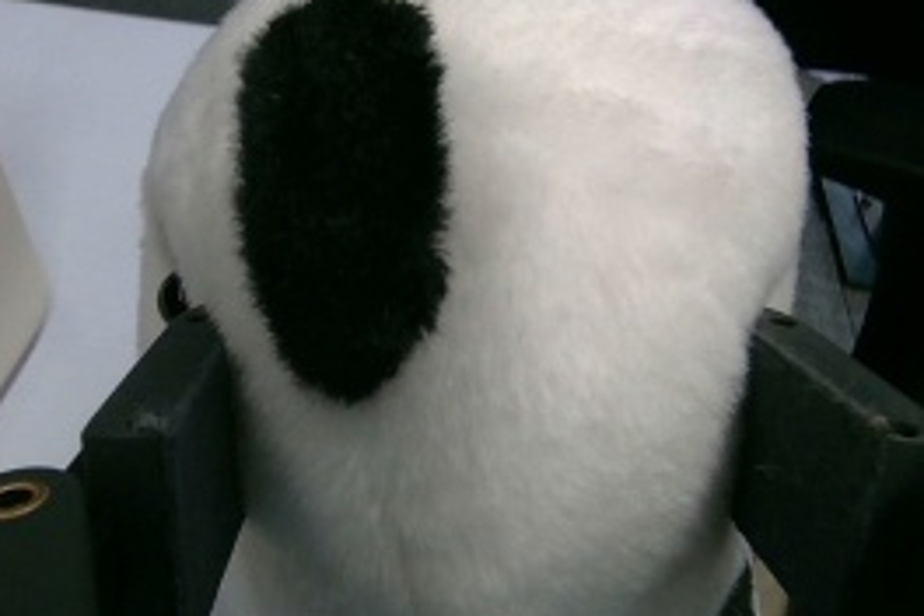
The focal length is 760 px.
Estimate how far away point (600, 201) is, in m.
0.081
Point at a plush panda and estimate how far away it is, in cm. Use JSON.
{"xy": [495, 313], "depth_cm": 8.0}
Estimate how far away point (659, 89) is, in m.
0.084
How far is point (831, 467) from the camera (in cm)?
7.1
